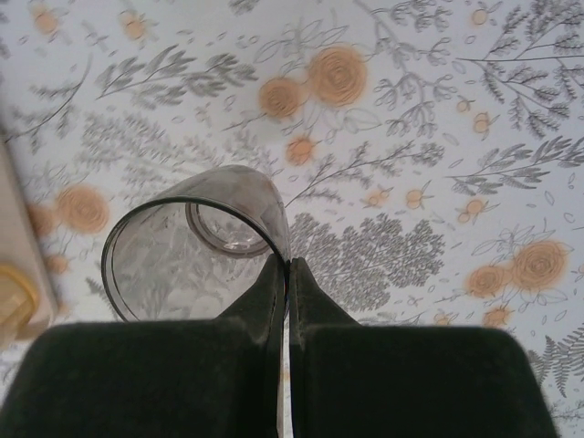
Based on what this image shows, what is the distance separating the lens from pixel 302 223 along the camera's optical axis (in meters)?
0.279

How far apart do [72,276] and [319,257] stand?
207 millimetres

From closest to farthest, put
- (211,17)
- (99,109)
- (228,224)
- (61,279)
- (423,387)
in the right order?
1. (423,387)
2. (228,224)
3. (211,17)
4. (99,109)
5. (61,279)

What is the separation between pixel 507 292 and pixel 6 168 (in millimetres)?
405

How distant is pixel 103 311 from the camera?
310 mm

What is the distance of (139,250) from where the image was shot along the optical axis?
154mm

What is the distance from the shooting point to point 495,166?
26.1 cm

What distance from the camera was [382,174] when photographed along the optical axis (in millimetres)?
265

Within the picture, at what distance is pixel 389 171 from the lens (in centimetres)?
26.4

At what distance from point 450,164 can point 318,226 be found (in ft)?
0.351

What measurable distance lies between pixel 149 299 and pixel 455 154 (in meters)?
0.223

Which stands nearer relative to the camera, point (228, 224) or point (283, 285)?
point (283, 285)

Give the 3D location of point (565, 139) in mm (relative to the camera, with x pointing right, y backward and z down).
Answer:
(194, -254, -56)

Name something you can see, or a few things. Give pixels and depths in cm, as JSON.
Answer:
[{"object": "smoky grey translucent plastic tumbler", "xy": [197, 243], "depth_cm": 19.6}]

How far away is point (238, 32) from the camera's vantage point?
233 millimetres

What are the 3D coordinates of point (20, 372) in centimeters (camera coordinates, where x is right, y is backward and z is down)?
(-2.5, -3.3, 1.4)

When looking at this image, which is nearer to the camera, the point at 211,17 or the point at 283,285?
the point at 283,285

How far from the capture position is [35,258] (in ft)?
0.935
